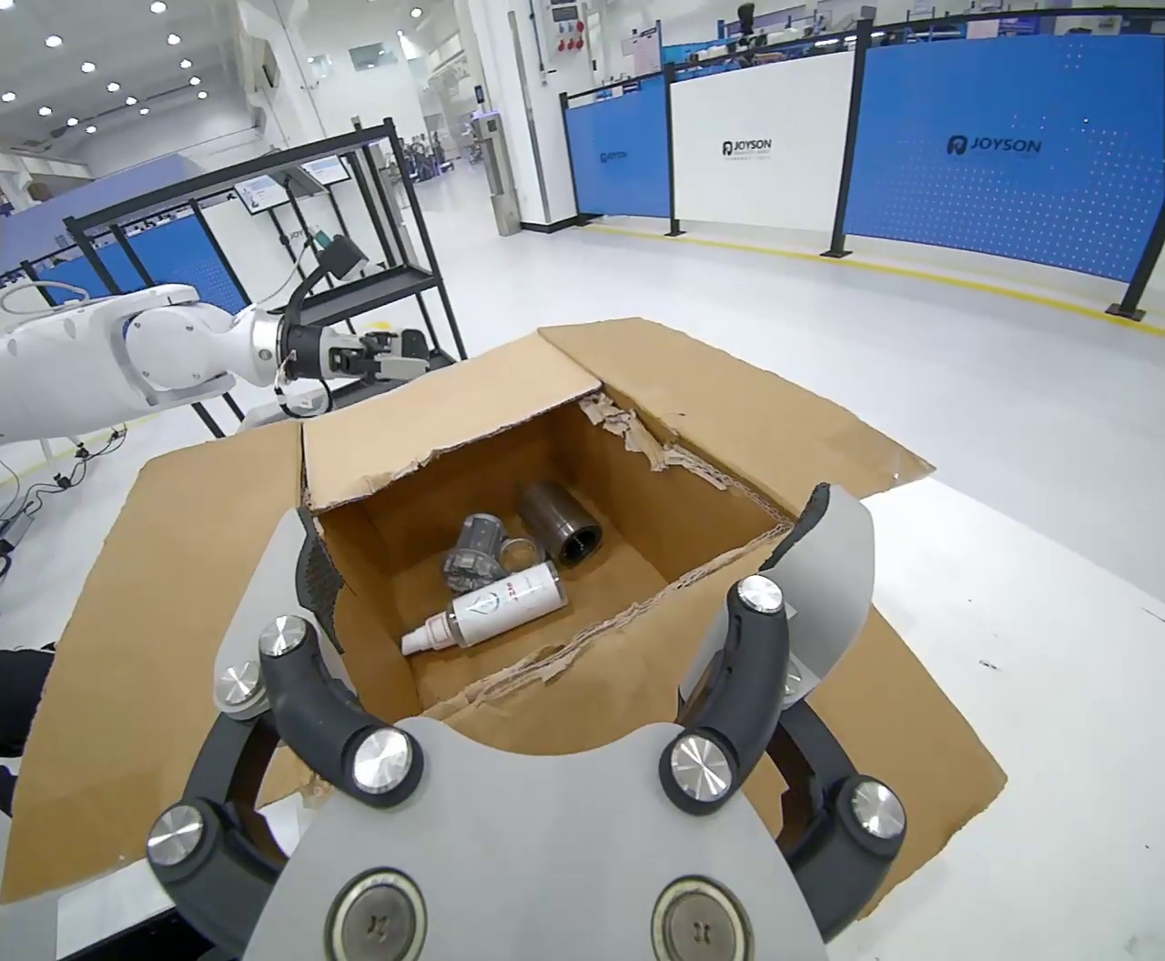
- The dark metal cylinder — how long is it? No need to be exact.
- 9 cm.
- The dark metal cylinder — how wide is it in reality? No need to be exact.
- 5 cm.
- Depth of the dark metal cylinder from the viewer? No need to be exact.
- 37 cm.
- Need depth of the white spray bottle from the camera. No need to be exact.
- 34 cm.
